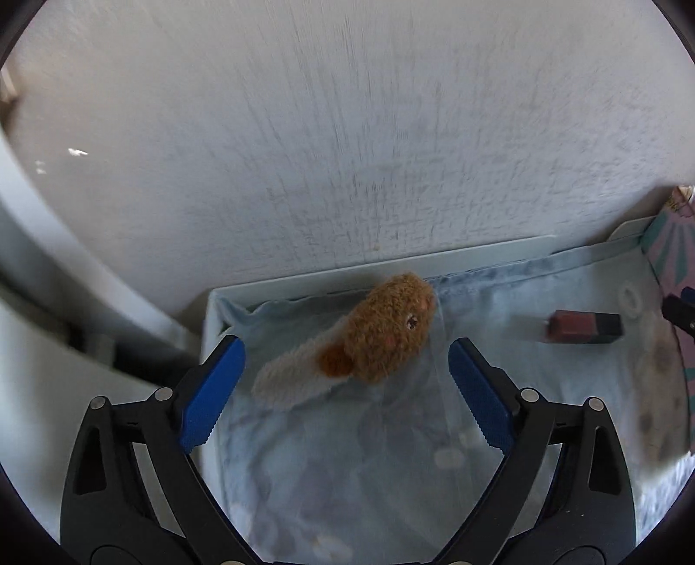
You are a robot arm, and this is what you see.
Q1. Tell me the width of the plush toy in the real world. Use centimetres. Number only.
A1. 5.4

